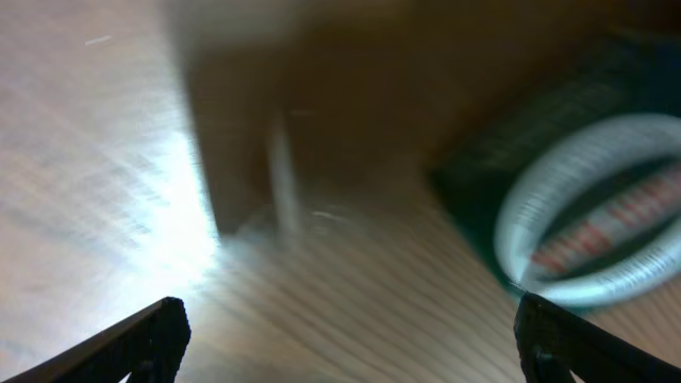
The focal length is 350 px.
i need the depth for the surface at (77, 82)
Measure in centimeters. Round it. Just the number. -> 9
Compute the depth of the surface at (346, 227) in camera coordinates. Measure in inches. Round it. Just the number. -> 4
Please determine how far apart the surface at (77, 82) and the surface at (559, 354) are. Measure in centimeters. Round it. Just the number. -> 13
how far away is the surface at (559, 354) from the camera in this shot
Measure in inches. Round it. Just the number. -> 3
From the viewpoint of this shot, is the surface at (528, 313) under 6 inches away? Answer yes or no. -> Yes.
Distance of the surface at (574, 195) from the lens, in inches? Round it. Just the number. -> 3
